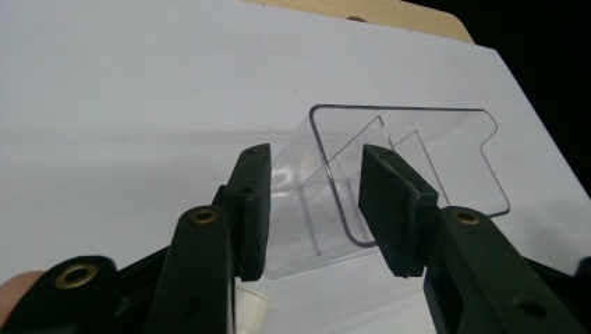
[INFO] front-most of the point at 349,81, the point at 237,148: point at 237,148
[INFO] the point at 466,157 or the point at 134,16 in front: point at 466,157
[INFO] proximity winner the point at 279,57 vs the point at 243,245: point at 243,245
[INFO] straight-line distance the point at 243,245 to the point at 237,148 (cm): 15.2
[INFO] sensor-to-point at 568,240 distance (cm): 33.6
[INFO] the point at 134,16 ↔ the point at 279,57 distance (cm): 12.0
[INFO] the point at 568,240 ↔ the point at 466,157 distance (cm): 25.9
